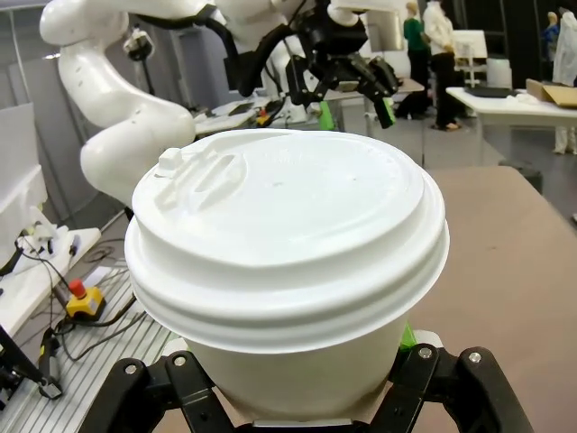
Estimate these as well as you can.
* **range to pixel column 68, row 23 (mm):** 437
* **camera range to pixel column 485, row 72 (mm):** 3802
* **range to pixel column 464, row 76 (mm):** 3860
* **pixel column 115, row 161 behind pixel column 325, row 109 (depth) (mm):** 121
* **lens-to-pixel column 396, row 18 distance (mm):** 4650
